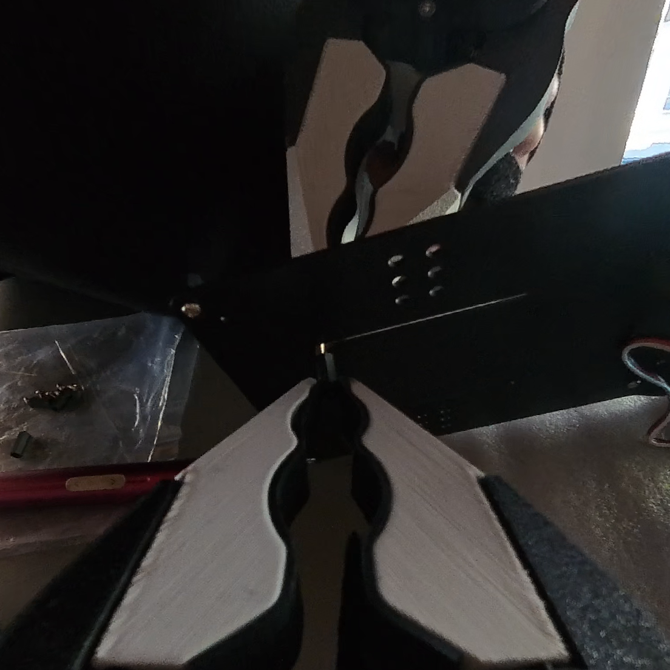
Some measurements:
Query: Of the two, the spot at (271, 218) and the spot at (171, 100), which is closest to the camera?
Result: spot at (171, 100)
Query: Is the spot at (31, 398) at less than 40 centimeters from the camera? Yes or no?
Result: yes
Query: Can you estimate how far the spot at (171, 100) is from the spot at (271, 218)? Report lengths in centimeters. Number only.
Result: 8.0
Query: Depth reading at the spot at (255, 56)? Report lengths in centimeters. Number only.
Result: 22.4
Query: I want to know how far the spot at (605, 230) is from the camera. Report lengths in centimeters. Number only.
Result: 13.7
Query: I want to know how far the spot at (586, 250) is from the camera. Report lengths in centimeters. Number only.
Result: 14.2
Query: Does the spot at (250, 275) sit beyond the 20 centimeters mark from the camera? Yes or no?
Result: no
